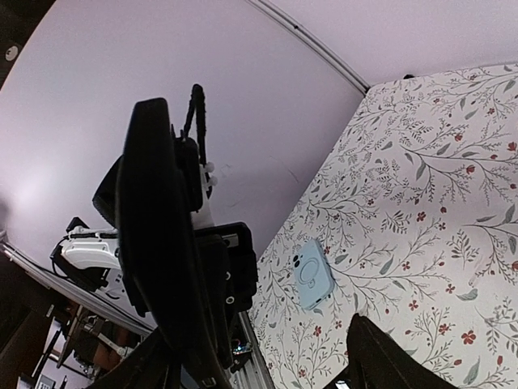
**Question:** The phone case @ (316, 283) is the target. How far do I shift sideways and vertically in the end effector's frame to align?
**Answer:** right 10.2 centimeters and down 26.5 centimeters

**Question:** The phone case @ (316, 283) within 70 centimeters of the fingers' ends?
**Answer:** yes

